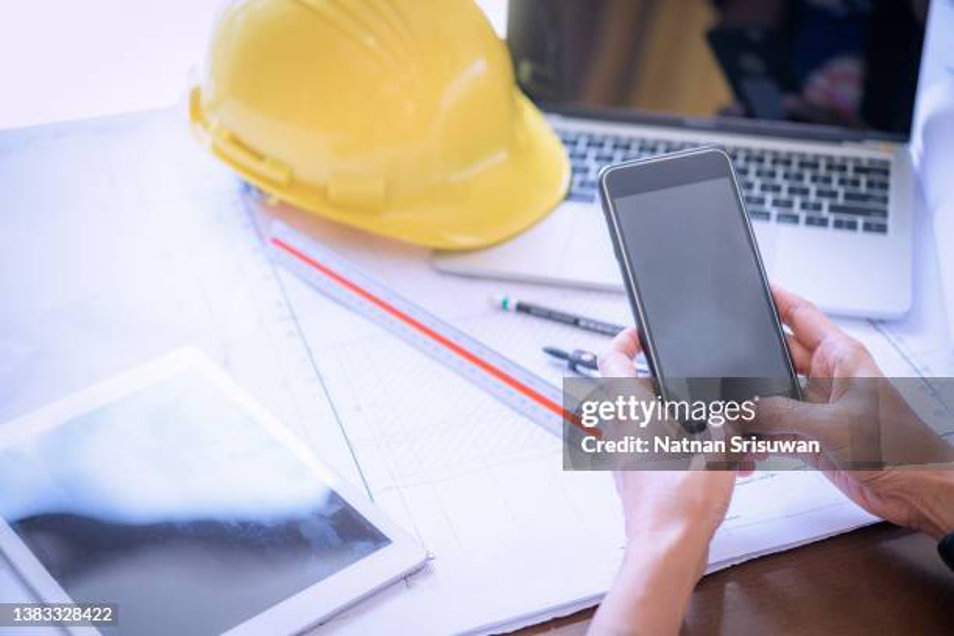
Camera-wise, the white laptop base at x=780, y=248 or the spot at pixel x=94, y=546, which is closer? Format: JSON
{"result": "spot at pixel x=94, y=546"}
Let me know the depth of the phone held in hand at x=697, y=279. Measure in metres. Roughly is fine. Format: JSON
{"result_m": 0.92}
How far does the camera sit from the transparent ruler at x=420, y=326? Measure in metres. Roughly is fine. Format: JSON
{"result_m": 1.02}
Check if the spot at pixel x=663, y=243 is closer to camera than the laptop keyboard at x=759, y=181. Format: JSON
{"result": true}
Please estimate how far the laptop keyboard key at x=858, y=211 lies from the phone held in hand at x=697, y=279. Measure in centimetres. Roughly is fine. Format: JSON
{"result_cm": 23}
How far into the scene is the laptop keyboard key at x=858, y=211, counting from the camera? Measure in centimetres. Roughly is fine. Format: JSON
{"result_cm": 109}
